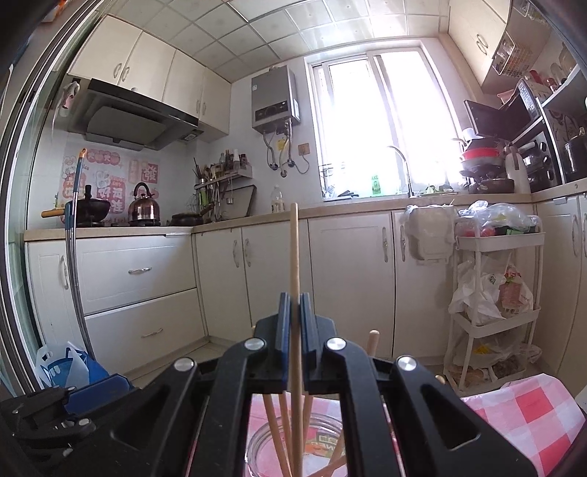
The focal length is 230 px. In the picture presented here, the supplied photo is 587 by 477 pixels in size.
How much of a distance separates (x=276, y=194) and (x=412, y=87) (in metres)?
1.44

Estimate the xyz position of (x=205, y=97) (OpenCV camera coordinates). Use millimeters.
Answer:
(-775, -1286, 1532)

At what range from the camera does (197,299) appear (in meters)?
1.31

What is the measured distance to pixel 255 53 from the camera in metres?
1.45

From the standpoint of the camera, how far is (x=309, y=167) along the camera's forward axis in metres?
1.57

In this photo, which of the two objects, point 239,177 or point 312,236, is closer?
point 312,236

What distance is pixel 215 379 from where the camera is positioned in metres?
0.06

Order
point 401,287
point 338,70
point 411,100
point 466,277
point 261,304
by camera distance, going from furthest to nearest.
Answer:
point 338,70 > point 411,100 > point 261,304 > point 401,287 > point 466,277

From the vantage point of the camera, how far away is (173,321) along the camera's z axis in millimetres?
1107

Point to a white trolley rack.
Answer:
(495, 242)

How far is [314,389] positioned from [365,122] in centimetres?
179.0

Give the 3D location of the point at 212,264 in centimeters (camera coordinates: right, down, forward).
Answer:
(-48.2, 10.6, 126.3)

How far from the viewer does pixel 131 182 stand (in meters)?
1.34

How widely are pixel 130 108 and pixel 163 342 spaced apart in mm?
1394

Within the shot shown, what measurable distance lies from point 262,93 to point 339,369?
1.94 metres

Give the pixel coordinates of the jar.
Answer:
[257,444]

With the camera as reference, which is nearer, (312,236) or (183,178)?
(312,236)

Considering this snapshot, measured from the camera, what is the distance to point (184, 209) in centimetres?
180.0

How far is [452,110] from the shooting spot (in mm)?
1146
